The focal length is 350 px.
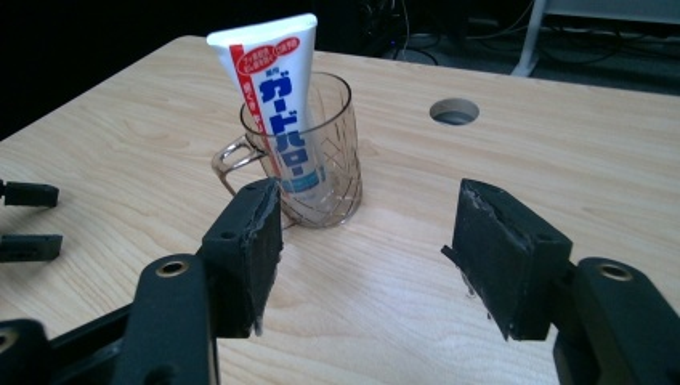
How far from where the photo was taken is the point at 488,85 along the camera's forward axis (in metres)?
0.38

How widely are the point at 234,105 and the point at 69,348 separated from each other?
417mm

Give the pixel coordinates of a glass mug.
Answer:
(310,164)

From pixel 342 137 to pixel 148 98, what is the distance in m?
0.40

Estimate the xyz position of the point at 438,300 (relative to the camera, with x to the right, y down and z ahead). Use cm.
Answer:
(6.5, 7.2, 23.0)

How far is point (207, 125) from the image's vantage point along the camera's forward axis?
1.383 feet

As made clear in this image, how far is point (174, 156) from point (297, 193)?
21.3 cm

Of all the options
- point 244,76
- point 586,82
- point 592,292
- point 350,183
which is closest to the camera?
point 592,292

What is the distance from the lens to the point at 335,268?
0.26 meters

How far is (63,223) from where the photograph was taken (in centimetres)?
34.5

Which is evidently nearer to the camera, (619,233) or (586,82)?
(619,233)

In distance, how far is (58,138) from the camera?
0.46 meters

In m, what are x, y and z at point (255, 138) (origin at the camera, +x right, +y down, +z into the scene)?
(-0.053, -0.034, 0.223)

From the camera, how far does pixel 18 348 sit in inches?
2.04

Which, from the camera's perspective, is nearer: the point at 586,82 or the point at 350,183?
the point at 350,183

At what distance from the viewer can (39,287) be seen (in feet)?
0.96

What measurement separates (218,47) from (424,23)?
6.306 ft

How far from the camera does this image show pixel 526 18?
1.61 m

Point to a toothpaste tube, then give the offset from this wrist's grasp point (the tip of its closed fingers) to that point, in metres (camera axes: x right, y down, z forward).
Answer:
(276, 97), offset (-0.046, -0.063, 0.093)
